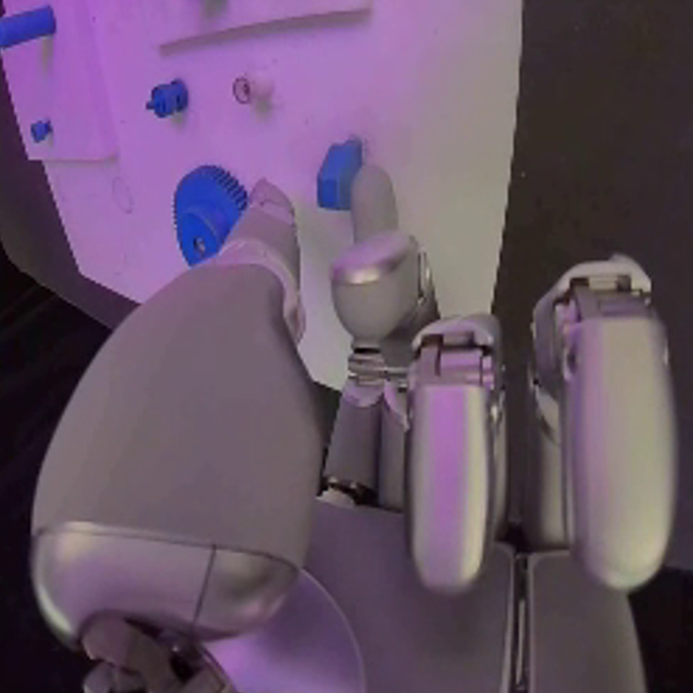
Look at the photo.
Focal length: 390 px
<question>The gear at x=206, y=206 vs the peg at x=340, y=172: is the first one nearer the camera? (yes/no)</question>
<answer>No</answer>
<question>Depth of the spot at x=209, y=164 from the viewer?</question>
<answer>About 18.0 centimeters from the camera.</answer>
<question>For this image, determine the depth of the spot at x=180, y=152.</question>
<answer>18.5 centimeters or so.</answer>
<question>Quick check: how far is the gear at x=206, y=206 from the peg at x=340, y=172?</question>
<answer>My estimate is 8.2 centimeters.</answer>
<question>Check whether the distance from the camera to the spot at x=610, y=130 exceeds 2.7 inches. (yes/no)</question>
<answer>Yes</answer>
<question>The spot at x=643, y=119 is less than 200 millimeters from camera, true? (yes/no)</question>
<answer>Yes</answer>
